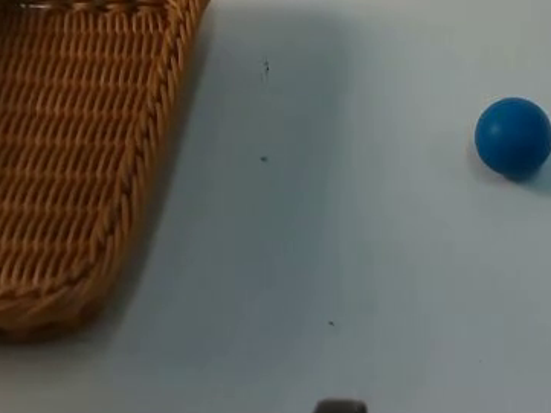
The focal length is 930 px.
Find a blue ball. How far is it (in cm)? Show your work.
Location: (513, 134)
Edge pixels: (486, 109), (540, 163)
Size in the image = sqrt((540 - 486)^2 + (163 - 109)^2) = 76 px
Physical size: about 4.0 cm
Depth = focal length * physical size / size in the image = 930 * 4.0 / 76 = 48.9 cm
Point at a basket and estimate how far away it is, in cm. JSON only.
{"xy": [61, 12], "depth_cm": 57.7}
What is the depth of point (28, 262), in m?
0.458
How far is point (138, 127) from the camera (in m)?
0.446
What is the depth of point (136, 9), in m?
0.573
